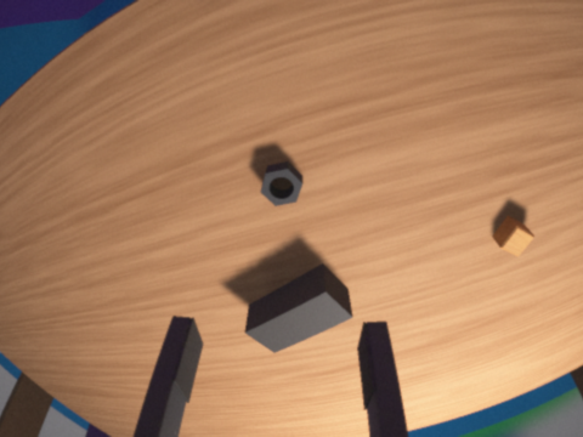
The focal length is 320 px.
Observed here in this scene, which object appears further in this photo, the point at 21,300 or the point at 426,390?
the point at 426,390

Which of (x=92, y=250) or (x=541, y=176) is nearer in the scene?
(x=541, y=176)

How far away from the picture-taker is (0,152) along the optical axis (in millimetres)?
211

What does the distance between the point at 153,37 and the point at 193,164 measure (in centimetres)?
9.4

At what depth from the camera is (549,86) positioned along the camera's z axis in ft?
0.577

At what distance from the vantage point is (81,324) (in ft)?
1.109

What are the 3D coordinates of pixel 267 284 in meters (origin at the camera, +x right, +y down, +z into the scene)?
(-0.021, 0.059, 0.284)

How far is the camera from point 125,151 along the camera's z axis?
0.215 m

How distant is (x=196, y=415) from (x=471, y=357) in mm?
448

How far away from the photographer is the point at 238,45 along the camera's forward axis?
177mm

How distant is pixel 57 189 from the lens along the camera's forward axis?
0.233 meters

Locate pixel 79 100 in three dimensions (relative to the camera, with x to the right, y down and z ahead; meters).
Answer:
(-0.157, -0.087, 0.192)

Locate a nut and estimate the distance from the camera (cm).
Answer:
[282, 193], 22.7 cm

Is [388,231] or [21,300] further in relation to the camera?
[21,300]

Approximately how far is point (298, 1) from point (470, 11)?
0.112m

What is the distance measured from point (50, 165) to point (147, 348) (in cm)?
24.9

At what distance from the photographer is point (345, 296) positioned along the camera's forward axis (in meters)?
0.268

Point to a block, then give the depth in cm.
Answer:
[299, 310], 25.1 cm

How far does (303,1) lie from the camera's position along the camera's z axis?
0.162m
